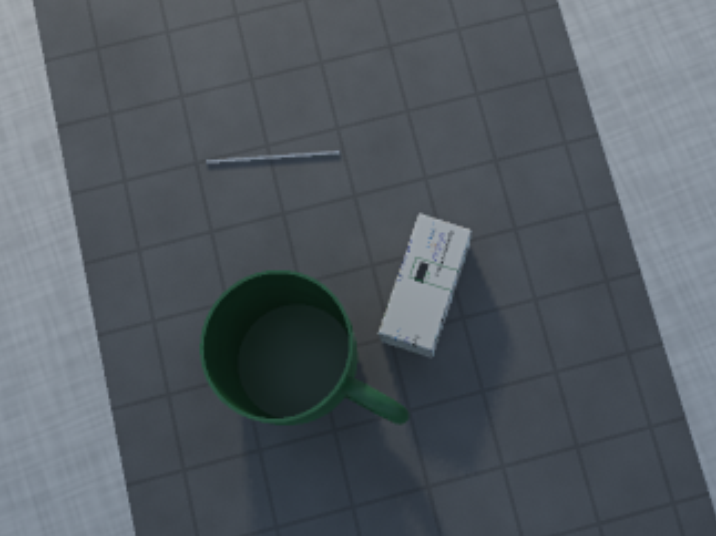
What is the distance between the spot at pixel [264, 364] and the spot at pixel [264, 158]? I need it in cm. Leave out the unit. 12.6
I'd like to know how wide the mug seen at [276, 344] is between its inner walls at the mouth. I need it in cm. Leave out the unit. 7.5
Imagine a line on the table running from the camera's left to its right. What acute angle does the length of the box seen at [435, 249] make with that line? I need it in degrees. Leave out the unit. 71
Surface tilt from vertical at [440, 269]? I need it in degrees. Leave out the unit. 90
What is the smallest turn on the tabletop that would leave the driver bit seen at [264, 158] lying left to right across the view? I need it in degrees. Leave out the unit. 4
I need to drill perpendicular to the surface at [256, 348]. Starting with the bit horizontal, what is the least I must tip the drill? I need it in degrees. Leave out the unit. 89
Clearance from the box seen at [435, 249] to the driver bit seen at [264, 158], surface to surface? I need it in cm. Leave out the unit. 6.7
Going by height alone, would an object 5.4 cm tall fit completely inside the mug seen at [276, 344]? yes
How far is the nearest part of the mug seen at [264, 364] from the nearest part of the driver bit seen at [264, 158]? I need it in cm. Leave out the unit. 8.8
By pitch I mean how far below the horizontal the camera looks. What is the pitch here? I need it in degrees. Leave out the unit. 79
